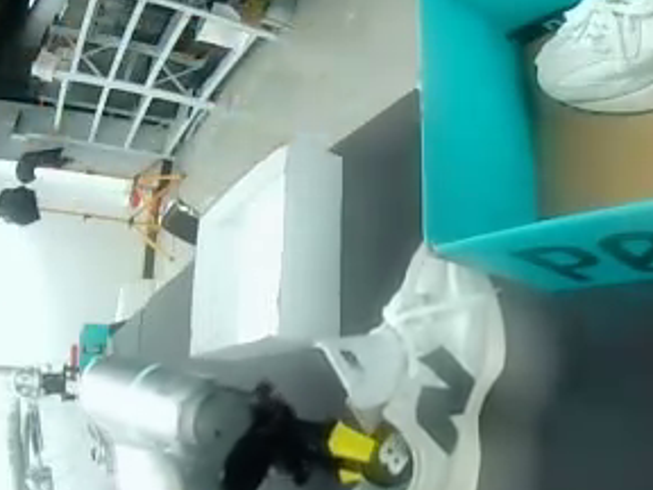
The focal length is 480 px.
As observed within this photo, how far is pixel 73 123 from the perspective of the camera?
15.031ft

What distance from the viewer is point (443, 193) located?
341 mm

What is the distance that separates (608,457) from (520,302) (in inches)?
6.60

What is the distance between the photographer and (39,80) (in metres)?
4.277

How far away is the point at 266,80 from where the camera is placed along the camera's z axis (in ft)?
11.019

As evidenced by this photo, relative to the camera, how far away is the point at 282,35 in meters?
3.312

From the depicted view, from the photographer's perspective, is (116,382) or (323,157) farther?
(323,157)

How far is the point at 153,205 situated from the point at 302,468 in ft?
15.662

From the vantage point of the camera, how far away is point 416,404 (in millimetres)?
402

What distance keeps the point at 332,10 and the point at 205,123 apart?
6.940 feet

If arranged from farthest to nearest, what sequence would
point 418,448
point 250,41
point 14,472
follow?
point 250,41 > point 14,472 > point 418,448

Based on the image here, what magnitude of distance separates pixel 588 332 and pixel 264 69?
3478 mm

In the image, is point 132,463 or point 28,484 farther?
point 28,484

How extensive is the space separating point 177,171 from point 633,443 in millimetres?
5094

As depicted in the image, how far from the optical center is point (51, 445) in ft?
11.637

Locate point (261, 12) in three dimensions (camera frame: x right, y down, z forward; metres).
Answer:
(-0.501, -1.693, 3.161)

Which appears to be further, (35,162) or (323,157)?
(35,162)

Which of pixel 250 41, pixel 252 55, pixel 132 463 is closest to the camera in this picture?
pixel 132 463

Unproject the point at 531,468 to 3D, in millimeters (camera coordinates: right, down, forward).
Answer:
(186, 199, 371)

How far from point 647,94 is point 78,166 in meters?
5.169

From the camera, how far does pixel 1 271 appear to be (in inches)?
152.95

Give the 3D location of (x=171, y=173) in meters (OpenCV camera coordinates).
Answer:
(-1.652, -0.805, 4.909)

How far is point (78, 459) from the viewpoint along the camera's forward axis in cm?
364.0
